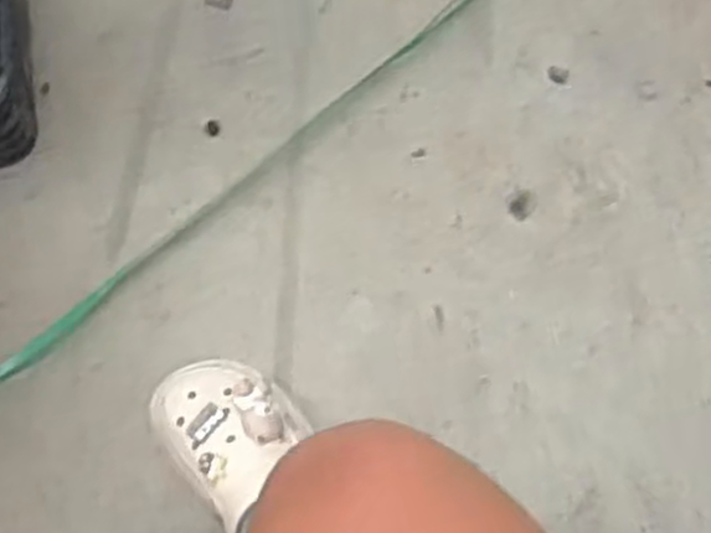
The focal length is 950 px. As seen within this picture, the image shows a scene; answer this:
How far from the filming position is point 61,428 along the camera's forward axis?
85.6 centimetres

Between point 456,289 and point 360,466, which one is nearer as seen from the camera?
point 360,466

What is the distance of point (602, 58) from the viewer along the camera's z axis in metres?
1.024

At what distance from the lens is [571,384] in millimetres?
898

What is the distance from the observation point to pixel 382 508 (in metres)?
0.340

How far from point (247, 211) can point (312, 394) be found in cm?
19.7

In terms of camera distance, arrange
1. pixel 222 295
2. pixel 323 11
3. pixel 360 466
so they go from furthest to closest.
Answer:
pixel 323 11 > pixel 222 295 > pixel 360 466

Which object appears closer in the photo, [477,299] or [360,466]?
[360,466]

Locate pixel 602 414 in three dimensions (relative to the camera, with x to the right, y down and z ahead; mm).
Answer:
(229, 138, 887)

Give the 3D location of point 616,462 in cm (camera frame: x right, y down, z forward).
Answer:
(23.7, 18.0, 86.9)

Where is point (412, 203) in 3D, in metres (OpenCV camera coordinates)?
(0.057, -0.062, 0.957)

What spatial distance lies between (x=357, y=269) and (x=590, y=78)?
0.327 m

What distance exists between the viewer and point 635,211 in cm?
96.9

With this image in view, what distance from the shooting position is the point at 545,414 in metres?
0.886

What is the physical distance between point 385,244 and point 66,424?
1.140ft

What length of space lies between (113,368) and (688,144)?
0.620m

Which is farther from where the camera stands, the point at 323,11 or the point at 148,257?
the point at 323,11

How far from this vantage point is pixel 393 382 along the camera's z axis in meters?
0.889

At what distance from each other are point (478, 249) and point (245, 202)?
23.6 cm

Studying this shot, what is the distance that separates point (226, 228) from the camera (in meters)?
0.935

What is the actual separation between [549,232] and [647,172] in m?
0.123

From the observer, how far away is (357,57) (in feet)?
3.302

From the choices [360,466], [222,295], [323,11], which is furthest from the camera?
[323,11]
